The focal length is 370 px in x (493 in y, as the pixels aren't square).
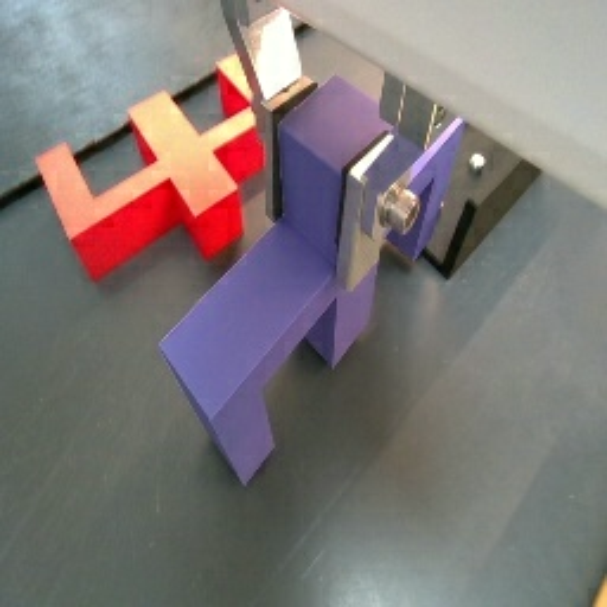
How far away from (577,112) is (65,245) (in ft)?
0.900

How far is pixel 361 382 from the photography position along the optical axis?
0.202m

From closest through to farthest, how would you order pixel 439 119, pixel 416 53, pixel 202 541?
1. pixel 416 53
2. pixel 439 119
3. pixel 202 541

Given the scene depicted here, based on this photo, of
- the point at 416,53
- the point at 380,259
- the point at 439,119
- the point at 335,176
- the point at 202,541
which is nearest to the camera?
the point at 416,53

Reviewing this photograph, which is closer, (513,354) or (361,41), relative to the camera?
(361,41)

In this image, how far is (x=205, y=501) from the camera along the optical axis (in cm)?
17.6

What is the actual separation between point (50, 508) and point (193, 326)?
10.6 cm

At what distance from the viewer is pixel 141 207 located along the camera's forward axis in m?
0.228

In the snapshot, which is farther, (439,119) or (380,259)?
(380,259)

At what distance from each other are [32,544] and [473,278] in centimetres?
25.9

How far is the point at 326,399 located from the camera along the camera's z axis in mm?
198

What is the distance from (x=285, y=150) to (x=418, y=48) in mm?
82

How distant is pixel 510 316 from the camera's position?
22.0 cm

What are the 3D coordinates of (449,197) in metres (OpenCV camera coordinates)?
(0.105, -0.056, 0.255)

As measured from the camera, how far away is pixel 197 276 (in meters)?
0.234

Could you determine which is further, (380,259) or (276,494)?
(380,259)

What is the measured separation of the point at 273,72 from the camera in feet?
0.444

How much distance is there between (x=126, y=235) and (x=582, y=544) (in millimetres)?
270

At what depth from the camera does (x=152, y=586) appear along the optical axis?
6.33 inches

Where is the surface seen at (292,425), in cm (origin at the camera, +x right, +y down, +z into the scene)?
(-0.2, 4.6, 19.2)

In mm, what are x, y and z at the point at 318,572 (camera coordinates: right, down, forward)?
(10, 88, 163)

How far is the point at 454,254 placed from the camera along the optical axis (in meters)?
0.220

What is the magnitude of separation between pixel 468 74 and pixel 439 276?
0.183m
